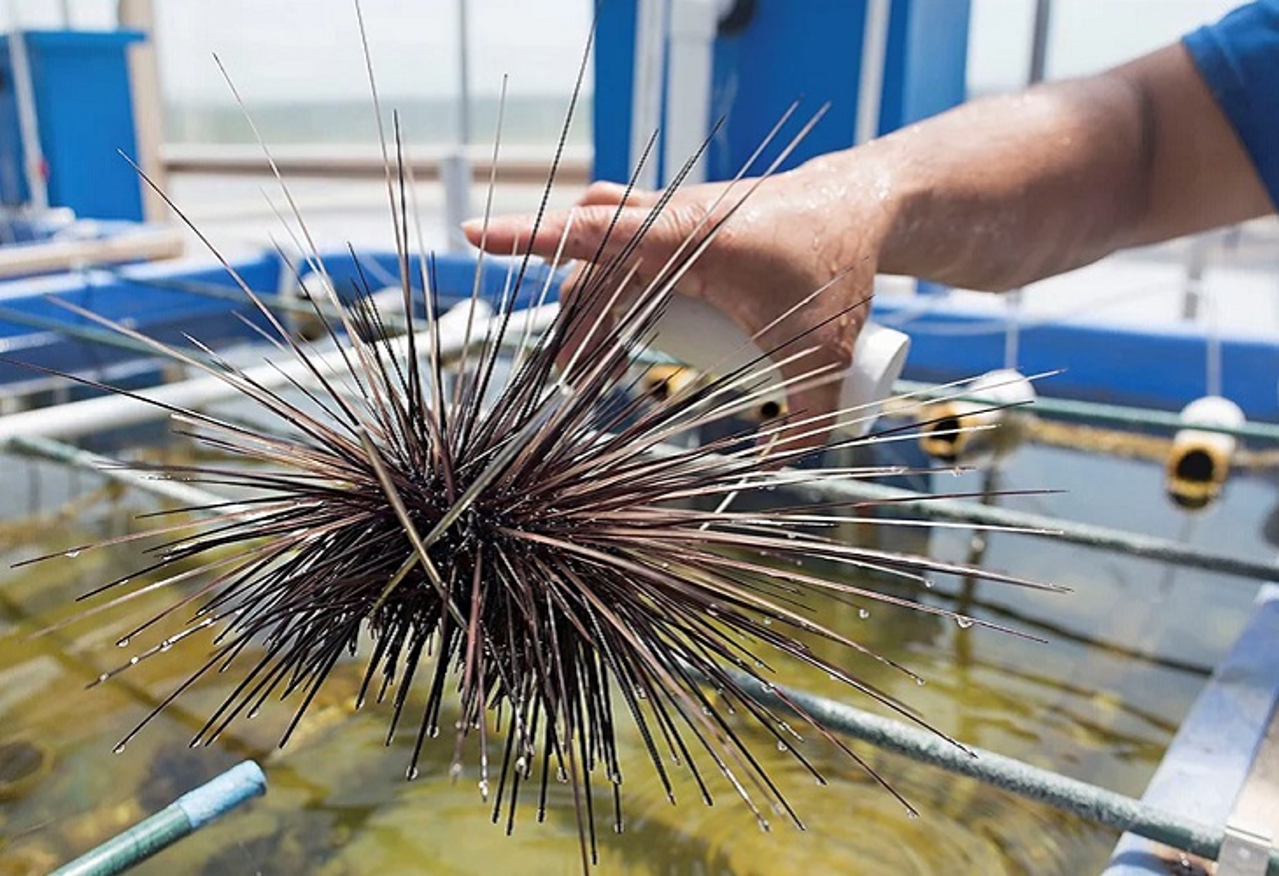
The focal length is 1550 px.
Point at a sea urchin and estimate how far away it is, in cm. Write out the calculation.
Position in the image: (515, 536)
Edge pixels: (95, 319), (1006, 579)
Apparent size = √((1006 − 95)² + (579 − 319)²) = 947 px
Actual size ≈ 33.0 cm
Depth = focal length × actual size / apparent size = 1550 × 33.0 / 947 = 54.0 cm
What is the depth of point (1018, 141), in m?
0.75
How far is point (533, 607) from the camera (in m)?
0.51
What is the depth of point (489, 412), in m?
0.55
